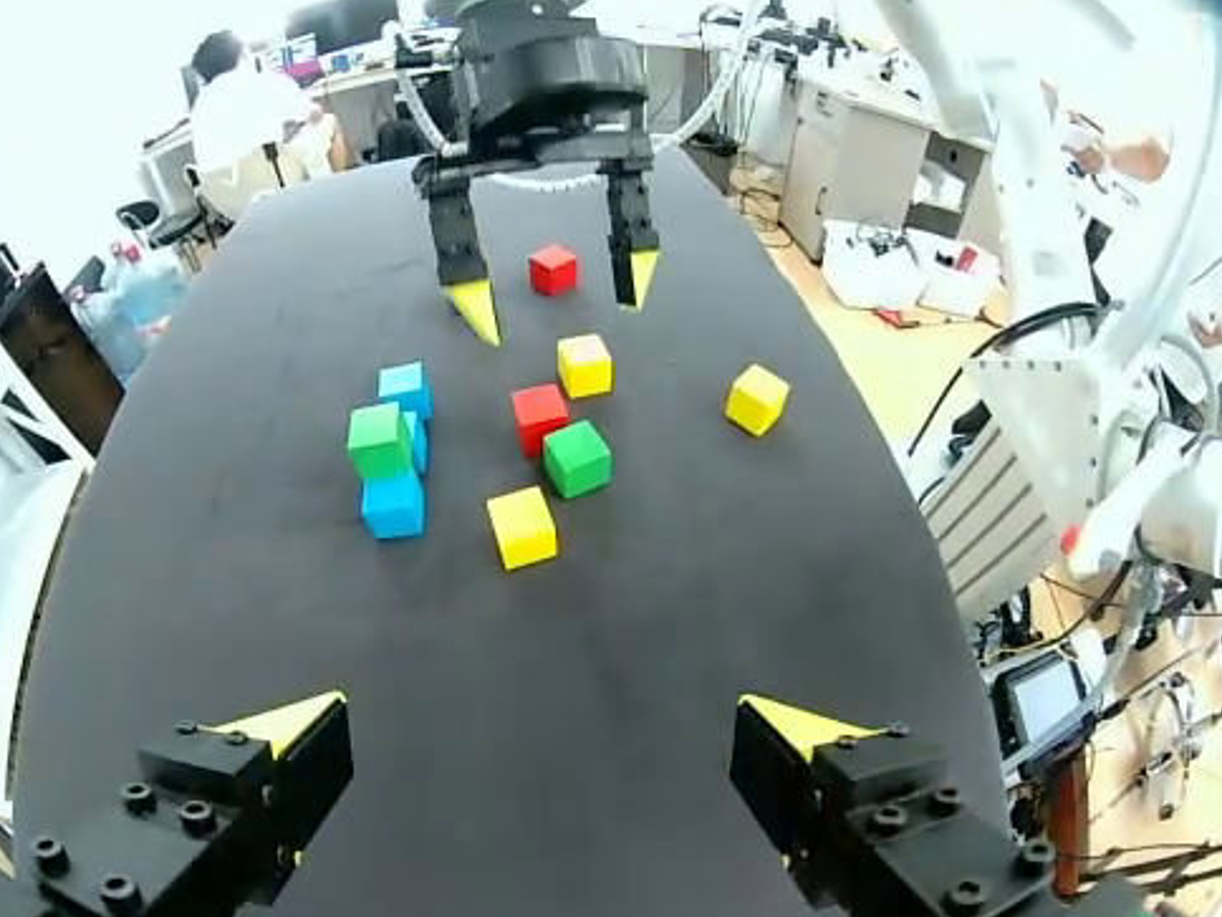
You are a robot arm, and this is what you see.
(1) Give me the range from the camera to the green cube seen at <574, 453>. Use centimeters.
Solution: 30.8
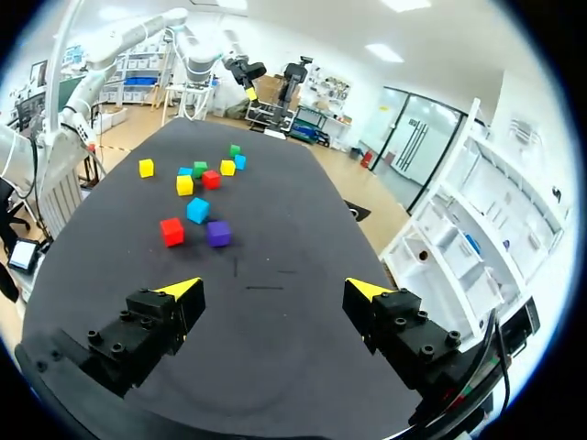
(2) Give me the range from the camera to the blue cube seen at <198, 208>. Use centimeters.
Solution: 31.5
